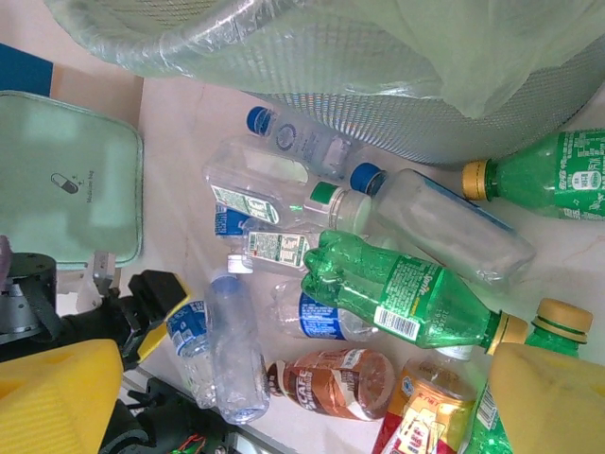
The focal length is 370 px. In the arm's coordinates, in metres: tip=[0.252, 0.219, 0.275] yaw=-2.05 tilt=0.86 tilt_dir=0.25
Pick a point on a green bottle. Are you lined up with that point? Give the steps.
Green bottle: at (555, 179)
Going straight down, the gripper lands at: (483, 308)
Gap right in the image ≈ 0.047 m
Gap up in the image ≈ 0.084 m
Image right, in the arm's axes = (cos(yaw), sin(yaw)) = (cos(-2.05), sin(-2.05)) = (-0.461, -0.887)
Image up, in the arm's axes = (-sin(yaw), cos(yaw)) = (0.887, -0.461)
Move = gap right × image right + gap up × image up = 0.047 × (-0.461, -0.887) + 0.084 × (0.887, -0.461) = (0.053, -0.080) m
Target = tip + move = (0.252, 0.219) + (0.053, -0.080) = (0.305, 0.139) m
Distance to move = √(0.053² + (-0.080)²) = 0.096 m
Lined up (within 0.02 m)? 0.096 ≥ 0.02, so no
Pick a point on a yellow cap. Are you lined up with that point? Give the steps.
Yellow cap: at (474, 172)
Going straight down, the gripper lands at: (483, 308)
Gap right in the image ≈ -0.005 m
Gap up in the image ≈ 0.100 m
Image right, in the arm's axes = (cos(yaw), sin(yaw)) = (cos(-2.05), sin(-2.05)) = (-0.461, -0.887)
Image up, in the arm's axes = (-sin(yaw), cos(yaw)) = (0.887, -0.461)
Move = gap right × image right + gap up × image up = -0.005 × (-0.461, -0.887) + 0.100 × (0.887, -0.461) = (0.091, -0.042) m
Target = tip + move = (0.252, 0.219) + (0.091, -0.042) = (0.343, 0.177) m
Distance to move = √(0.091² + (-0.042)²) = 0.100 m
Lined up (within 0.02 m)? 0.100 ≥ 0.02, so no
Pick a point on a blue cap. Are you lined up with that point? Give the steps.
Blue cap: at (259, 117)
Going straight down, the gripper lands at: (483, 308)
Gap right in the image ≈ -0.233 m
Gap up in the image ≈ 0.203 m
Image right, in the arm's axes = (cos(yaw), sin(yaw)) = (cos(-2.05), sin(-2.05)) = (-0.461, -0.887)
Image up, in the arm's axes = (-sin(yaw), cos(yaw)) = (0.887, -0.461)
Move = gap right × image right + gap up × image up = -0.233 × (-0.461, -0.887) + 0.203 × (0.887, -0.461) = (0.287, 0.113) m
Target = tip + move = (0.252, 0.219) + (0.287, 0.113) = (0.539, 0.332) m
Distance to move = √(0.287² + 0.113²) = 0.308 m
Lined up (within 0.02 m)? 0.308 ≥ 0.02, so no
